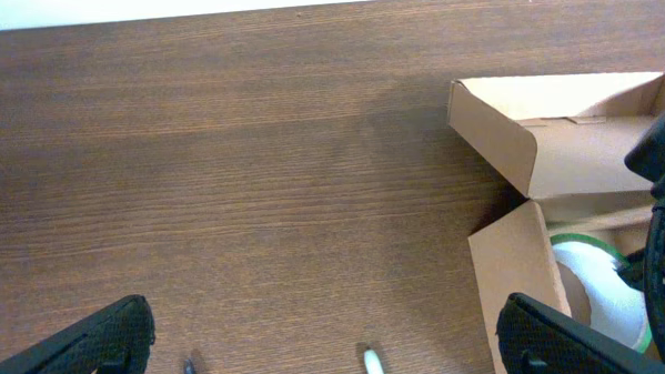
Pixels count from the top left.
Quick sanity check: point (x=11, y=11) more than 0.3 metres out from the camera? yes
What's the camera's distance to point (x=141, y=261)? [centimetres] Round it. Roughly 30 centimetres from the viewpoint.
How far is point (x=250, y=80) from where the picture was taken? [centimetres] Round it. Depth: 36 centimetres.
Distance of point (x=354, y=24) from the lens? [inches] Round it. Roughly 15 inches from the viewpoint.
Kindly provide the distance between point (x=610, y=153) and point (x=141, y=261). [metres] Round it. It comes to 0.37 metres.
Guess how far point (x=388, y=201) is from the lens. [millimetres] It's 319 millimetres away.
